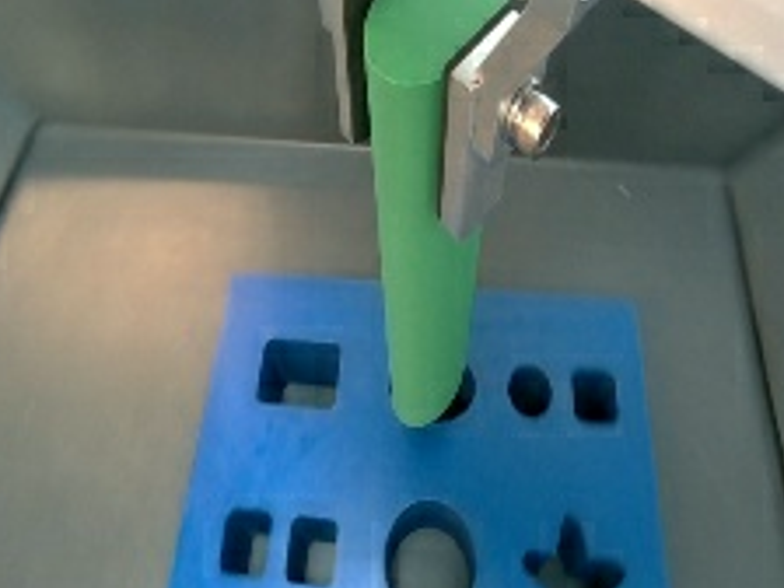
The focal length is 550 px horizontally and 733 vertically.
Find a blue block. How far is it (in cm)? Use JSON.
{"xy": [302, 456], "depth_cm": 27.7}
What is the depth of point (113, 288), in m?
0.38
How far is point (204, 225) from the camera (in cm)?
39.6
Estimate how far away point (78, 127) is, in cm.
44.0
